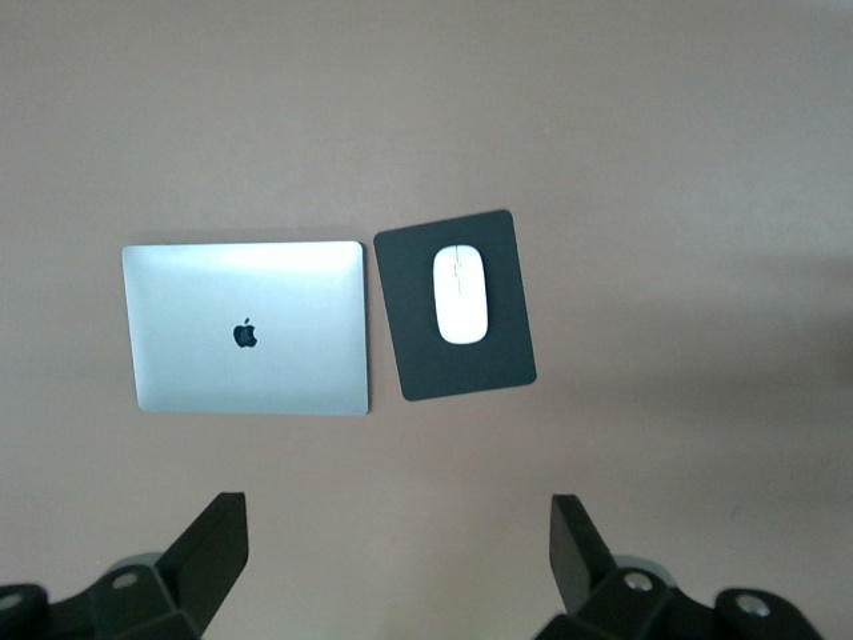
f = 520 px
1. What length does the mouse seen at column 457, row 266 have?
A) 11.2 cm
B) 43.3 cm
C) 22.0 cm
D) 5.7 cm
A
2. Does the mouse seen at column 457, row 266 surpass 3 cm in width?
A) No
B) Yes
B
